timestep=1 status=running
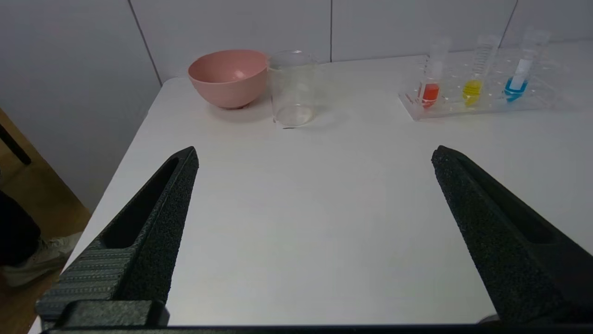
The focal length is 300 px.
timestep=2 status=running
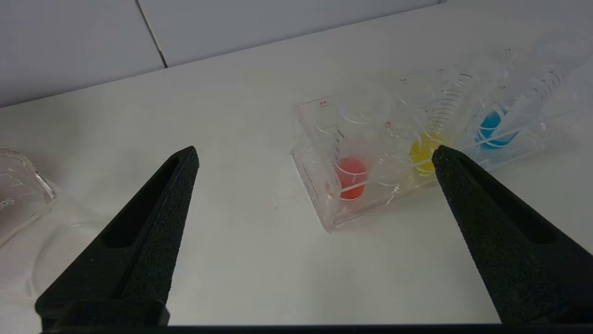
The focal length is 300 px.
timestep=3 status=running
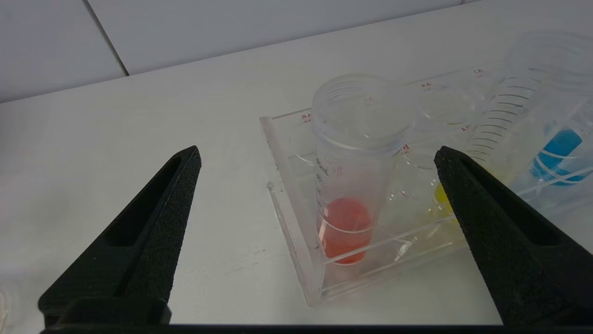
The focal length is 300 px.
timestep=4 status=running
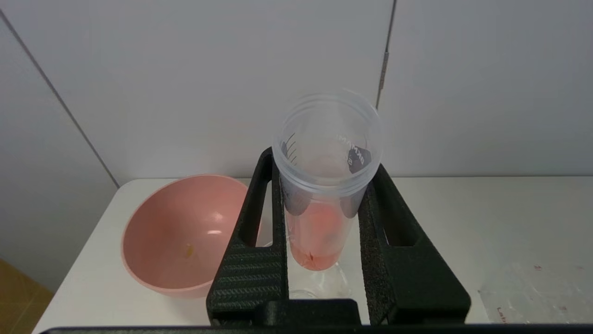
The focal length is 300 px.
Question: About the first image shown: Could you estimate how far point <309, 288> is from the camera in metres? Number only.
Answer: 0.312

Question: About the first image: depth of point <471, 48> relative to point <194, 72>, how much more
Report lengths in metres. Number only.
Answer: 0.139

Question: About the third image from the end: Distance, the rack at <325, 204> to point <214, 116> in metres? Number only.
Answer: 0.159

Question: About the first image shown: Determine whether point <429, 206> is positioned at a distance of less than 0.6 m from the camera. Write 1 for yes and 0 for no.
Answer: 1

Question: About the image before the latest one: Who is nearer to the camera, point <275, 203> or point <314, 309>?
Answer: point <314, 309>

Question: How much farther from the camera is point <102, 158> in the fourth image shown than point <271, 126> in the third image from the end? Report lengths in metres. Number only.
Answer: 0.129

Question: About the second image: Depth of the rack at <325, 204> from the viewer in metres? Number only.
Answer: 0.264

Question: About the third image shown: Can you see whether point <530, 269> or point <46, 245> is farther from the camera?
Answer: point <46, 245>

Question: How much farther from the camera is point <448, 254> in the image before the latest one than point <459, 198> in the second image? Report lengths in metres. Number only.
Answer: 0.088

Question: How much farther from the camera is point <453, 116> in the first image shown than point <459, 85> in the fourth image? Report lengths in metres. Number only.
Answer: 0.144

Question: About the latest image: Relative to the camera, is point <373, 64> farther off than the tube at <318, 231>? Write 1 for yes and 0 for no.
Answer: 1

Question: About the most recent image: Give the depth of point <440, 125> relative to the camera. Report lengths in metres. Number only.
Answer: 0.396

